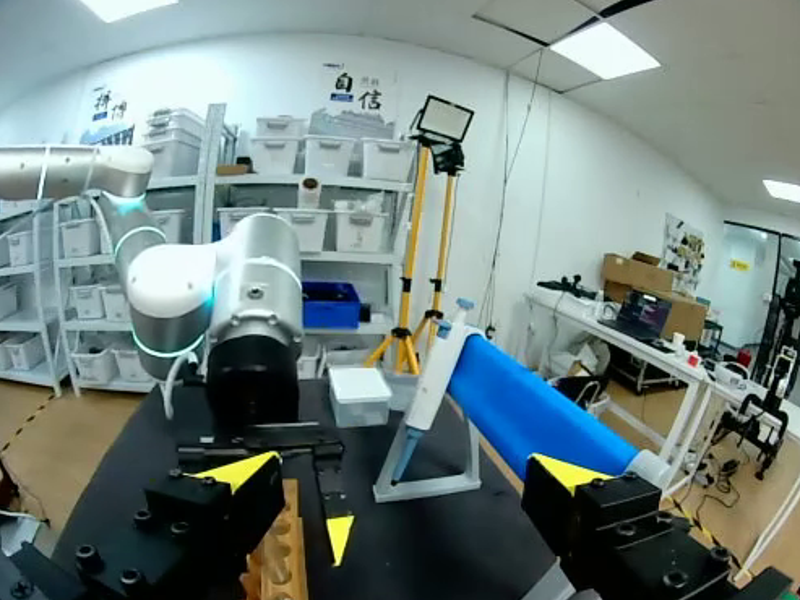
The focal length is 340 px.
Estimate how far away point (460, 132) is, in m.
1.571
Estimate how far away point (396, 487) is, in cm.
46.5
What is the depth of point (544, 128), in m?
2.356
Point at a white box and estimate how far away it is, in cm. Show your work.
Position in the image: (361, 396)
Edge pixels: (331, 398), (390, 398)
Apparent size = 390 - 331 = 59 px
Physical size ~ 10.7 cm
Distance = focal length * physical size / apparent size = 340 * 10.7 / 59 = 61.7 cm
